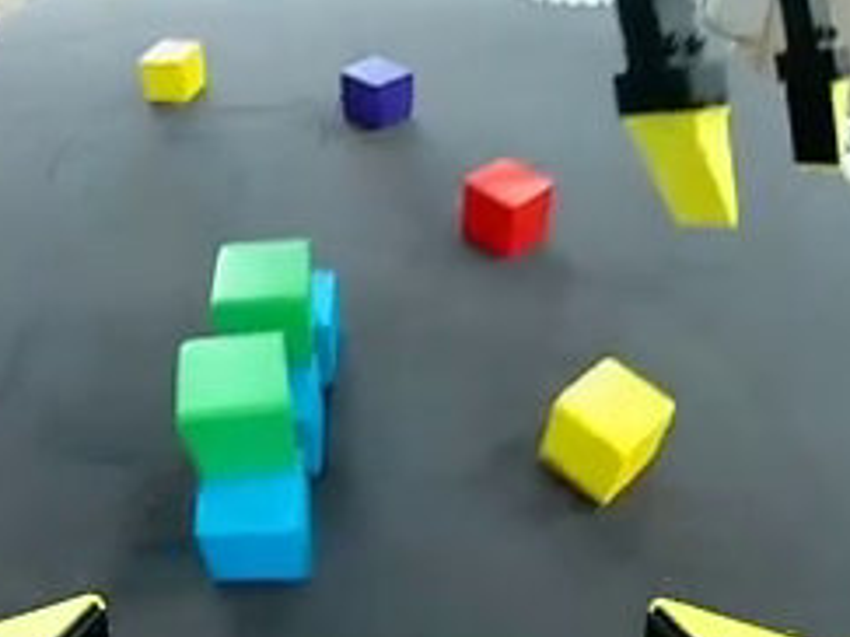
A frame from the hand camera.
Q1. To increase the gap between the purple cube near column 376, row 89 and the green cube near column 236, row 386 by moving only the purple cube near column 376, row 89, do I sweep it left or right in the image?
a) left b) right
A1. b) right

Q2. For a time-of-flight sensor at the lens, would the purple cube near column 376, row 89 or the yellow cube near column 613, row 414 return its echo later? Choose the purple cube near column 376, row 89 or the yellow cube near column 613, row 414.
a) the yellow cube b) the purple cube
A2. b) the purple cube

Q3. Which way, left or right in the image, would the yellow cube near column 613, row 414 be shoved if the purple cube near column 376, row 89 were pushed straight into it?
a) right b) left
A3. a) right

Q4. Which direction, left or right as seen by the camera, moves the green cube near column 236, row 386 horizontally farther from the red cube near column 505, row 201?
a) right b) left
A4. b) left

